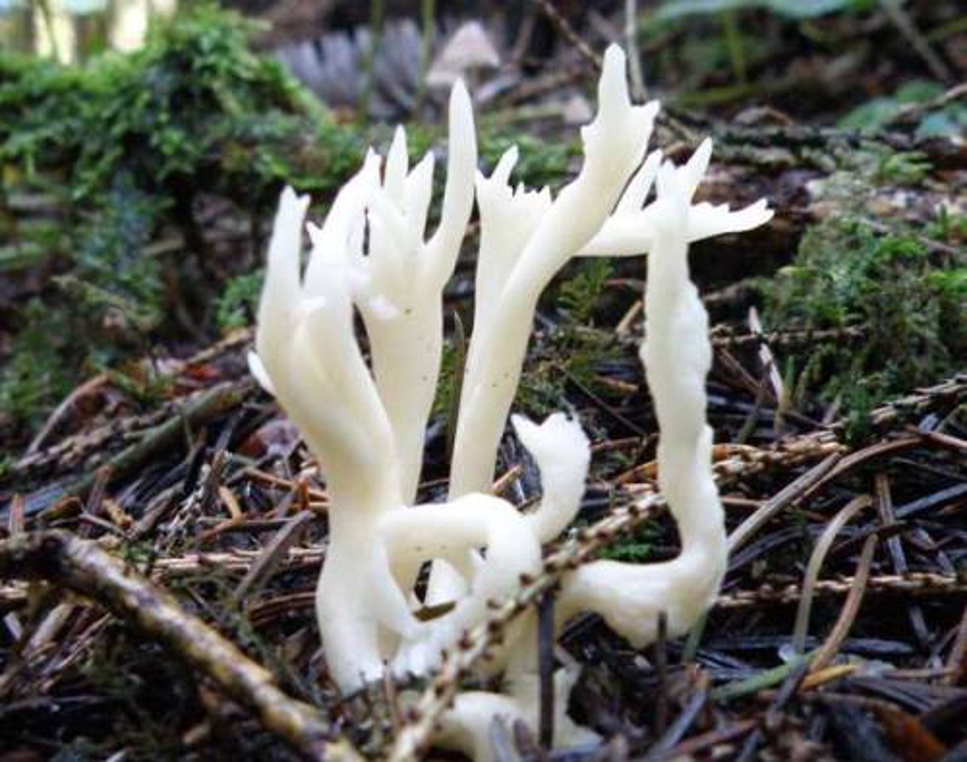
### What's the depth to the clump of white mushroom?
roughly 16.5 centimeters

### does the thin stick near <819, 565> exceed 10 centimeters in distance from the camera
yes

### The surface at <658, 550> is how far from the camera?
roughly 17.1 centimeters

### Which lies at a shorter distance from the camera: the surface at <693, 436> or the twig near <163, 436>?
the surface at <693, 436>

### From where this photo was taken, how far away is the surface at <318, 320>?
roughly 15.1 centimeters

### camera to the surface at <151, 97> distance pls
roughly 28.3 centimeters

### Measure how far the surface at <151, 97> and the clump of white mushroom near <409, 366> are from each other.
roughly 13.7 centimeters

### Calculate the distance from the thin stick near <819, 565> to the surface at <318, 320>.
roughly 5.7 centimeters

